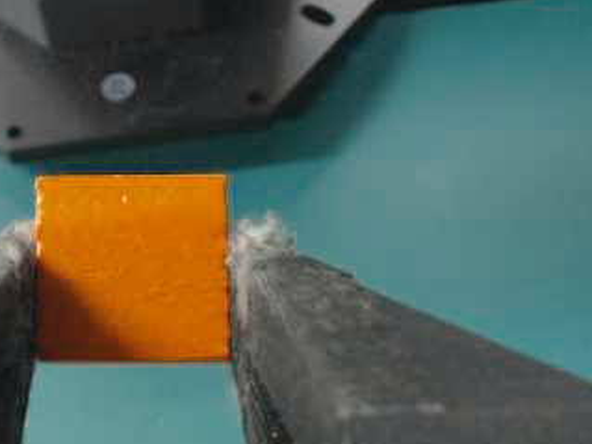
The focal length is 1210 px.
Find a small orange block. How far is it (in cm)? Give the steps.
Location: (134, 283)
Opposite edges: (133, 177), (133, 359)
Apparent span = 359 - 177 = 182 px
Actual span ~ 2.4 cm
Depth = focal length * actual span / apparent span = 1210 * 2.4 / 182 = 16.0 cm
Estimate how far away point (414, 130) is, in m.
0.35
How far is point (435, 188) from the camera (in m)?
0.34
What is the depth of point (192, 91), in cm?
34.5
